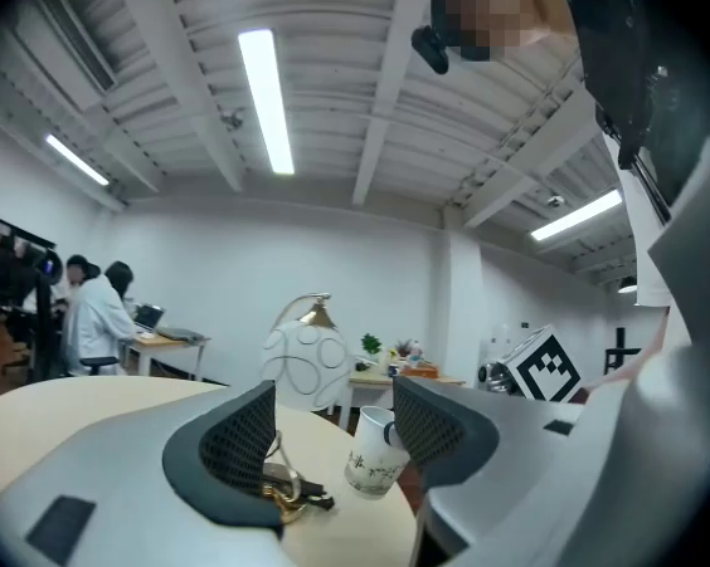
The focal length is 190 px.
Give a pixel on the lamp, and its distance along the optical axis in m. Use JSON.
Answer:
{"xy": [306, 360], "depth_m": 0.213}

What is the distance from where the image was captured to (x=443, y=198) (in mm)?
2633

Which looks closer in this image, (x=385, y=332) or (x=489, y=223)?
(x=385, y=332)

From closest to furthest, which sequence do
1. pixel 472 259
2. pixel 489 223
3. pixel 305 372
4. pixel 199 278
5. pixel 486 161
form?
1. pixel 305 372
2. pixel 486 161
3. pixel 199 278
4. pixel 472 259
5. pixel 489 223

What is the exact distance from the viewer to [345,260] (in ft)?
8.114

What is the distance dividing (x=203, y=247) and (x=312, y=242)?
5.167 ft

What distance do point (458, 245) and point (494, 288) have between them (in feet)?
3.637

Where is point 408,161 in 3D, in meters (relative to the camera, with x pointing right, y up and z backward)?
(0.675, 1.486, -2.065)

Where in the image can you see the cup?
[375,454]

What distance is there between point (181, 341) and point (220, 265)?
4.442 ft

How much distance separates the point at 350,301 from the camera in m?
2.397

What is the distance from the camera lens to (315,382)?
0.690 ft

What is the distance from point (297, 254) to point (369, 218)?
1142 millimetres

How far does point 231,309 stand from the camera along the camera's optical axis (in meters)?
2.096

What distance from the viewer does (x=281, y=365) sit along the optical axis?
20.9 cm

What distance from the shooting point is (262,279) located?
223.5cm

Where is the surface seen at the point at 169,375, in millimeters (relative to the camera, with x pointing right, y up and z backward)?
(-2468, -1262, -1715)

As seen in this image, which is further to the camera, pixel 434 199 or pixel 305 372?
pixel 434 199

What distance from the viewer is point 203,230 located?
7.185ft
